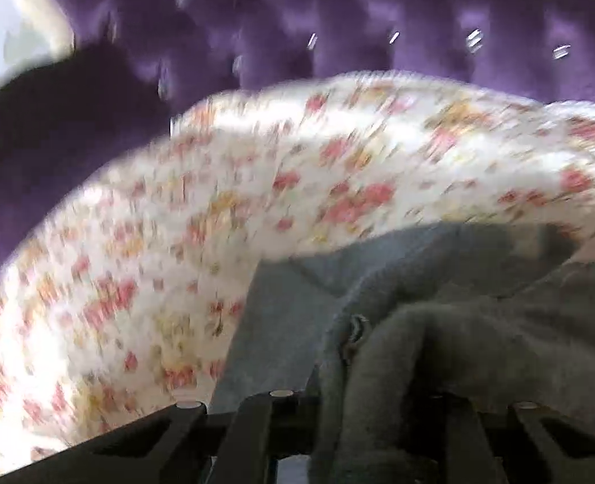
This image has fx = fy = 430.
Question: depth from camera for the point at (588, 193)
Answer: 239 millimetres

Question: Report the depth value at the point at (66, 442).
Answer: 241 millimetres

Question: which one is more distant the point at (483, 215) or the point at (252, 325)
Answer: the point at (483, 215)

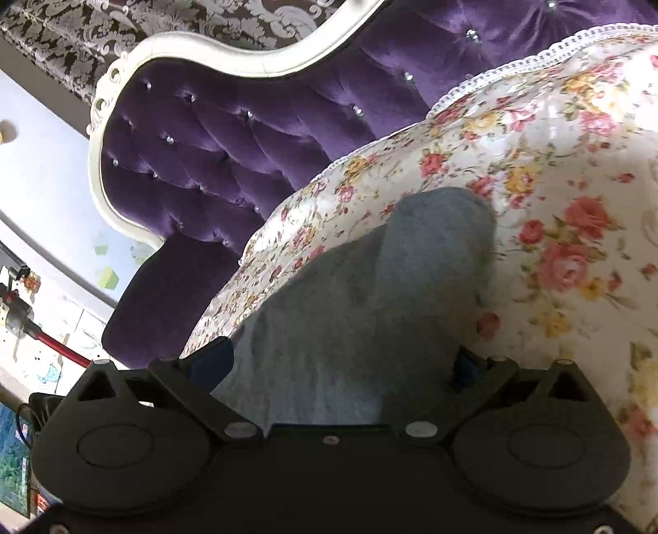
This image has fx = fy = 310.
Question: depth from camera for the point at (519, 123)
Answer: 160 millimetres

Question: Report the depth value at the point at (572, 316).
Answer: 90 millimetres

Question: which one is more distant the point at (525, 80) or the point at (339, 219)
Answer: the point at (339, 219)

